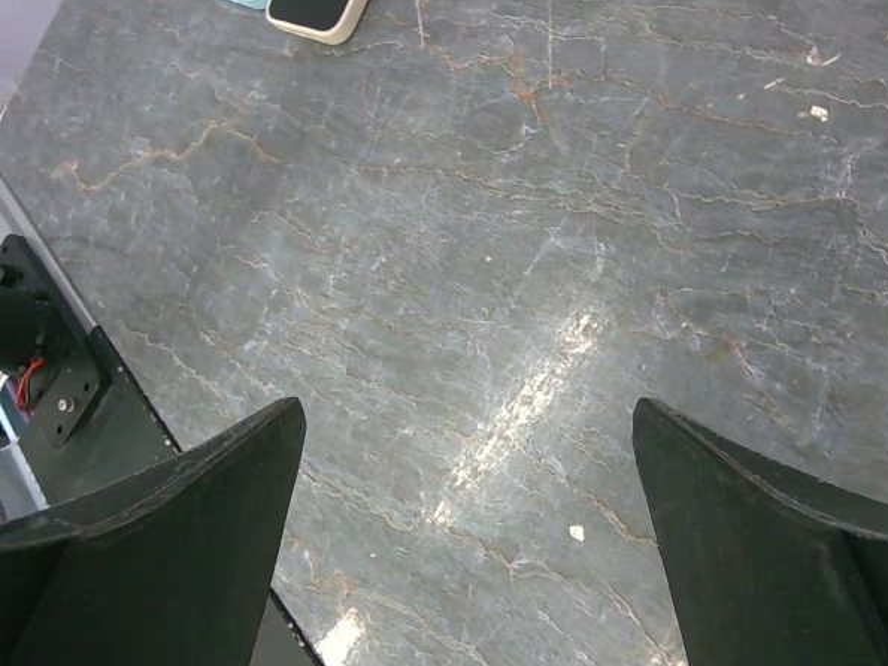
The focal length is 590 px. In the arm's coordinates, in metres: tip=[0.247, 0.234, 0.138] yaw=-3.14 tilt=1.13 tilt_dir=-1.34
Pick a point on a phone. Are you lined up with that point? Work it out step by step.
Phone: at (320, 6)
Spot straight below the gripper: (592, 431)
Offset right in the picture ≈ -0.153 m
Offset up in the picture ≈ 0.262 m
Picture right, in the arm's axes = (cos(yaw), sin(yaw)) = (cos(-3.14), sin(-3.14)) = (-1.000, -0.002)
Picture up, in the arm's axes = (-sin(yaw), cos(yaw)) = (0.002, -1.000)
Move = offset right × picture right + offset up × picture up = -0.153 × (-1.000, -0.002) + 0.262 × (0.002, -1.000) = (0.154, -0.262) m
New position = tip + move = (0.247, 0.234) + (0.154, -0.262) = (0.401, -0.028) m
Distance to move = √(0.154² + (-0.262)²) = 0.304 m
Lined up (within 0.02 m)? 0.304 ≥ 0.02, so no
